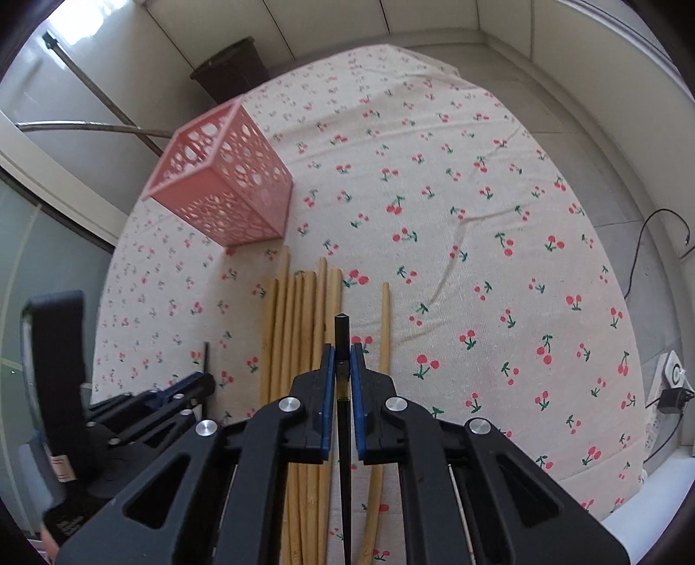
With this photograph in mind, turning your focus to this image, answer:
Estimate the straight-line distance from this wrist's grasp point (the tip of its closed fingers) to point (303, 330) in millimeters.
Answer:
59

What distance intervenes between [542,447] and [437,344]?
0.10 metres

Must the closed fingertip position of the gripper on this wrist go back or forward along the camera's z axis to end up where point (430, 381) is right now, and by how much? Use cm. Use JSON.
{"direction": "forward", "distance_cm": 2.0}

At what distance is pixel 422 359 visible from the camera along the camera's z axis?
155 mm

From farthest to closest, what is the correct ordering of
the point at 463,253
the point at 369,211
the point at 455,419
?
the point at 369,211, the point at 463,253, the point at 455,419

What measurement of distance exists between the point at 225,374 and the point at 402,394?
0.14 metres

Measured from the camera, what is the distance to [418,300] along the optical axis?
0.17 metres

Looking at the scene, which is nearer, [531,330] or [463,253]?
[531,330]

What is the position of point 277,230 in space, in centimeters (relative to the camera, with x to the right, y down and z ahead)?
(-5.3, -4.6, 21.1)

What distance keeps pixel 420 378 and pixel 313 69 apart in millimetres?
456

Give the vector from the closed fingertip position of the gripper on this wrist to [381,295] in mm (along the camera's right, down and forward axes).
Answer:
(24, -31, 48)

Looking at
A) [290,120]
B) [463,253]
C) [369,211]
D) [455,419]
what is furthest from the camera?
[290,120]

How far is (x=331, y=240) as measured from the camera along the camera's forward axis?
20.5cm

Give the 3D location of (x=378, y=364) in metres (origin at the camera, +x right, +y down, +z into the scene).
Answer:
(0.023, 0.048, 0.162)

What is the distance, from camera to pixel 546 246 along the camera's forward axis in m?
0.15

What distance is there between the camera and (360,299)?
181 millimetres

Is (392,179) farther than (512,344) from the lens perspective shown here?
Yes

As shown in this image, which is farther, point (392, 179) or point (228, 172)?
point (392, 179)

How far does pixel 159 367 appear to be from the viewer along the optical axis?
0.714 feet

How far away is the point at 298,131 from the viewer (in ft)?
0.86

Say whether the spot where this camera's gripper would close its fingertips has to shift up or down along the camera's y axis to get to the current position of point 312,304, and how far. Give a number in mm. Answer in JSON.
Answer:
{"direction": "up", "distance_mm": 25}

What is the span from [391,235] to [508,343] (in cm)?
11.1

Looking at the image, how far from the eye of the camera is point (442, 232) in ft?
0.59

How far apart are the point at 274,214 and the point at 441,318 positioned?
149 mm

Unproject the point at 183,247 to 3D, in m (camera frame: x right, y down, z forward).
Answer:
(-0.180, -0.046, 0.263)

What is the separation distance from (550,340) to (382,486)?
142 mm

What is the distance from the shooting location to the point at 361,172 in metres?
0.22
